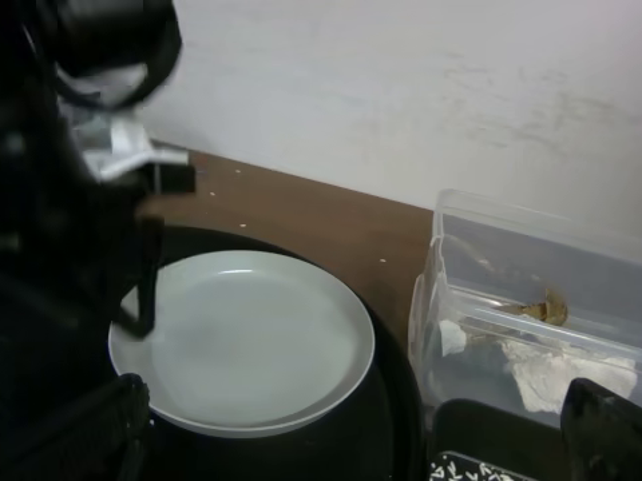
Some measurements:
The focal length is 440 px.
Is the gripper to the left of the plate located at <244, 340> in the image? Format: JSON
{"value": false}
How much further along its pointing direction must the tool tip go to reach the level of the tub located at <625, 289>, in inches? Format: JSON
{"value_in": 12.0}
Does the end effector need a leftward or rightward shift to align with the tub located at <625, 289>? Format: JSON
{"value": "right"}
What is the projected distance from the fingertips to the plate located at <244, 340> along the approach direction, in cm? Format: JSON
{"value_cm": 19.8}
